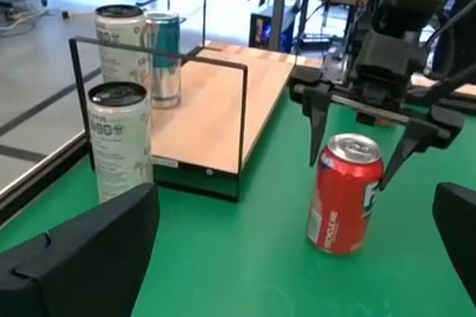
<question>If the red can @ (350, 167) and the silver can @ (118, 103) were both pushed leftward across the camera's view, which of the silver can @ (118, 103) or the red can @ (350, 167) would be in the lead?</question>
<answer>the silver can</answer>
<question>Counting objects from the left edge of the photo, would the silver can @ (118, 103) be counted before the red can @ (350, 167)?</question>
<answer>yes</answer>
